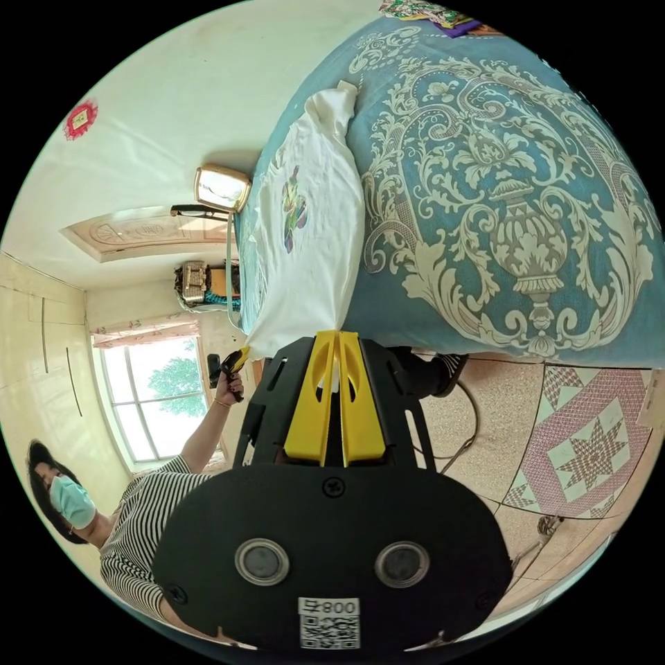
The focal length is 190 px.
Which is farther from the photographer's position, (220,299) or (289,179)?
(220,299)

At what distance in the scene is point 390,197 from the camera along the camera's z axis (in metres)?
0.236

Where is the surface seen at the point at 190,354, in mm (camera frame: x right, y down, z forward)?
(-2790, 311, 3096)

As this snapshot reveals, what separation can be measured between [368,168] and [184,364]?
4.155 m

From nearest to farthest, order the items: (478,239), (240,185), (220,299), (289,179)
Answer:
(478,239) → (289,179) → (240,185) → (220,299)

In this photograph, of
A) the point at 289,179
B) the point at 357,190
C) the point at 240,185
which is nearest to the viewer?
the point at 357,190

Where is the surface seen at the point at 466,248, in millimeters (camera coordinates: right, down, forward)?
(135, -92, 161)

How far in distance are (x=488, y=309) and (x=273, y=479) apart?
209 millimetres

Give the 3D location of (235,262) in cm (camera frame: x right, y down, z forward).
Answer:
(-151.1, -113.6, 256.1)

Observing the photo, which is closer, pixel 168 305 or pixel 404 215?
pixel 404 215

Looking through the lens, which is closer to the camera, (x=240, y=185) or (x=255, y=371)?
(x=240, y=185)

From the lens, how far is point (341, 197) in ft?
1.034

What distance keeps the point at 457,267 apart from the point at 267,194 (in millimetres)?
902

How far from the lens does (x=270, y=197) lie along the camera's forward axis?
0.672 meters

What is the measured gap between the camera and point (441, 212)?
0.580 feet

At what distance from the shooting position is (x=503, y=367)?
56.8cm

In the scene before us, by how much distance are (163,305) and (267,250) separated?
11.300ft

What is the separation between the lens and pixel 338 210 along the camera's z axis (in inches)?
12.96

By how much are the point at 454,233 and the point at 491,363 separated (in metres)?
0.690

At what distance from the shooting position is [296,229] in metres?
0.497

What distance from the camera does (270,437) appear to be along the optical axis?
0.061 meters

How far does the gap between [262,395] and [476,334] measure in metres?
0.204

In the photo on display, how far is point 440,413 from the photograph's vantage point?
32.62 inches
